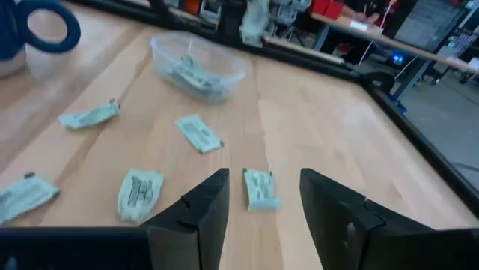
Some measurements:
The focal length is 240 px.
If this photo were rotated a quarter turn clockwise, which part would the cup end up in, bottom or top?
top
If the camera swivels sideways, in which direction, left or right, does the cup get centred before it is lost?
left
